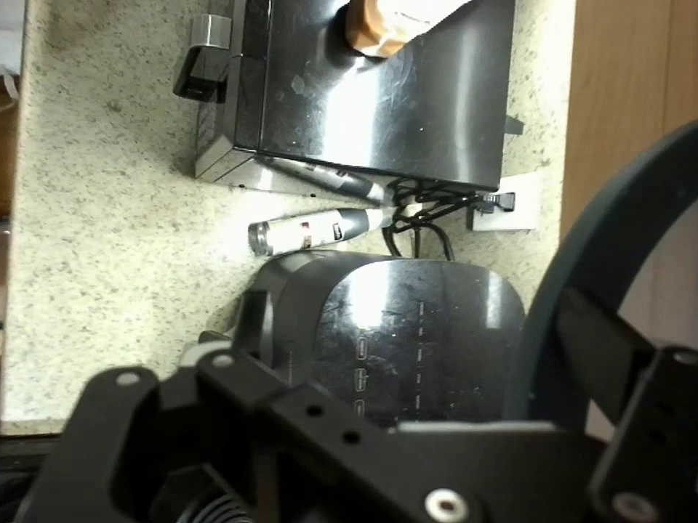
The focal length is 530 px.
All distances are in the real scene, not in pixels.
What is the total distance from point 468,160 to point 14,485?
0.666 meters

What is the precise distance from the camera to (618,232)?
0.175 metres

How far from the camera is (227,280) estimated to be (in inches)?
30.71

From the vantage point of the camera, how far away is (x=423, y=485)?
74 mm

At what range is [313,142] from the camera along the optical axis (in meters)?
0.534

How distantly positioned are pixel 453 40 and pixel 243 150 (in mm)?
274

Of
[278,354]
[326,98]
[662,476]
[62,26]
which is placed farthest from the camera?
[62,26]

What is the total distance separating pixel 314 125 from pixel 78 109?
37.1 centimetres

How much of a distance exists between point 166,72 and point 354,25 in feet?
1.121

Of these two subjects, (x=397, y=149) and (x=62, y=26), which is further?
(x=62, y=26)

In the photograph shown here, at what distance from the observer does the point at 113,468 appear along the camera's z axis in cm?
8.1

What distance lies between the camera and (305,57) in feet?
1.735

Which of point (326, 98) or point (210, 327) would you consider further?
point (210, 327)

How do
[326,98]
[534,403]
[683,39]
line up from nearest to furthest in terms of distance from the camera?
[534,403], [683,39], [326,98]

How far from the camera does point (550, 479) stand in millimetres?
85

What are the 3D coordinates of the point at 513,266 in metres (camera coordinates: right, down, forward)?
(0.209, 0.007, 0.693)

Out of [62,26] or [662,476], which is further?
[62,26]

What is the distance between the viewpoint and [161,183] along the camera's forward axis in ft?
2.427

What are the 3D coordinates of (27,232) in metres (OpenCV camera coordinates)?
(-0.419, -0.038, 0.674)

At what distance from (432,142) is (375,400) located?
0.932ft

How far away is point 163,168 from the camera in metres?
0.741

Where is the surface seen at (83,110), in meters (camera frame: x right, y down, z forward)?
(-0.357, -0.203, 0.698)

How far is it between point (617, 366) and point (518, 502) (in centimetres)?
6.8
